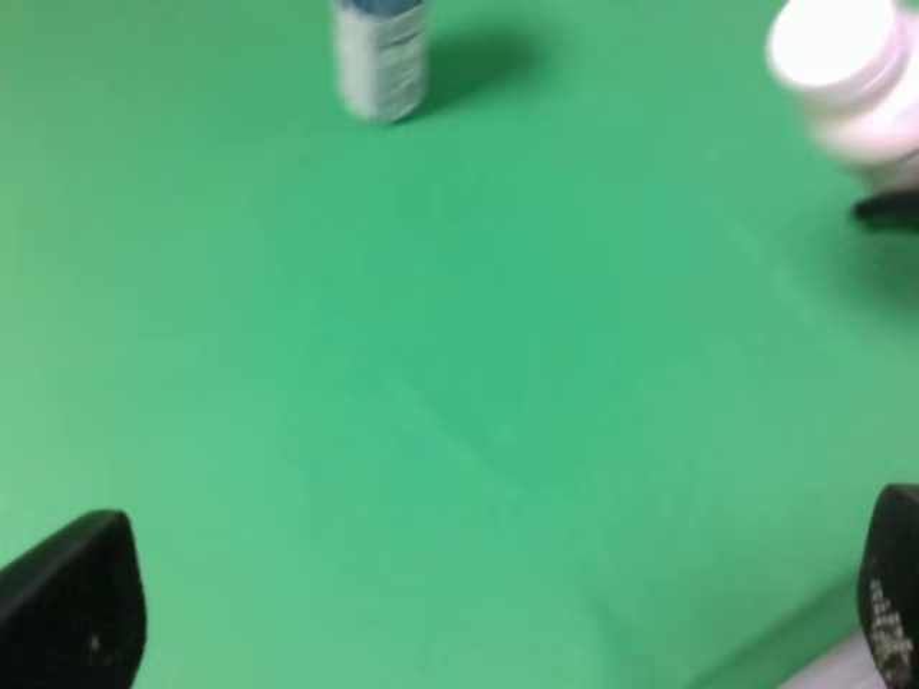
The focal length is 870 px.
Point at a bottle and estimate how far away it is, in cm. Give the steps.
Location: (381, 35)
Opposite edges: (338, 61), (427, 61)
Span in pixels = 427 − 338 = 89 px
Physical span ≈ 5.3 cm
Depth = focal length × physical span ÷ span in pixels = 870 × 5.3 ÷ 89 = 51.8 cm
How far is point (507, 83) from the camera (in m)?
0.56
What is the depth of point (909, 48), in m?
0.38
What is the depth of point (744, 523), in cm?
49.8
